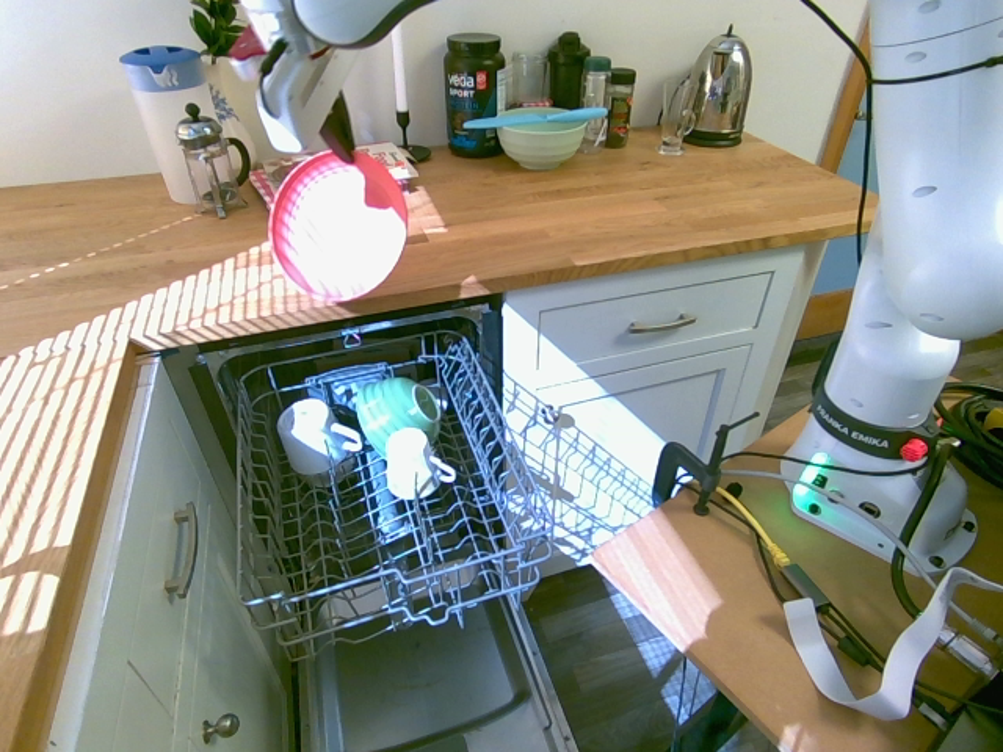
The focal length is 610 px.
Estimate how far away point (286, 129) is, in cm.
62.6
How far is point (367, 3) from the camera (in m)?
0.48
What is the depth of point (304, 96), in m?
0.64
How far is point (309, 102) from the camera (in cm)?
65.1
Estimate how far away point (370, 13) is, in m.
0.49
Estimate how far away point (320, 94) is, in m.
0.67
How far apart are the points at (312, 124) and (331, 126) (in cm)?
6.0
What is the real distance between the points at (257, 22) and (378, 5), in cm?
17.1
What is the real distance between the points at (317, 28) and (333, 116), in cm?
23.1
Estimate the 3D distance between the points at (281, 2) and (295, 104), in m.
0.14
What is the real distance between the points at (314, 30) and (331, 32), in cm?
1.4
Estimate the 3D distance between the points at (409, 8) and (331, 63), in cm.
22.3
